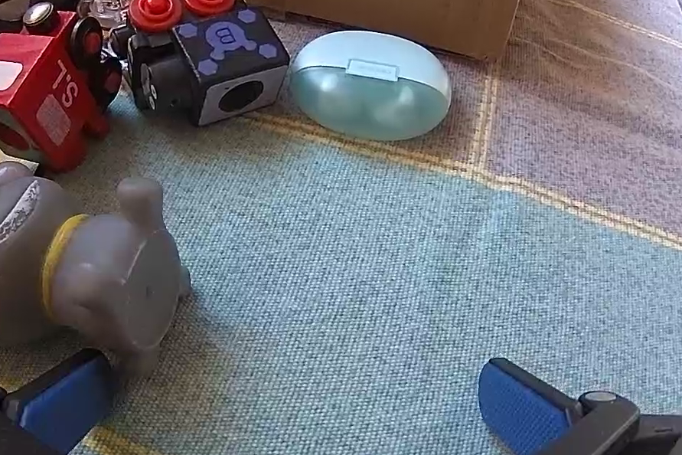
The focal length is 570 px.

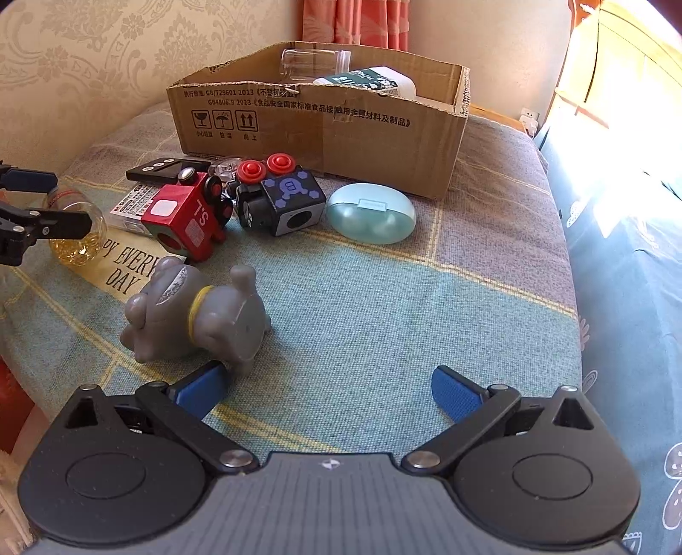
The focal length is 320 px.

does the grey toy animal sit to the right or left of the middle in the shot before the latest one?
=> left
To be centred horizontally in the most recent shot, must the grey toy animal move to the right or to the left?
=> right
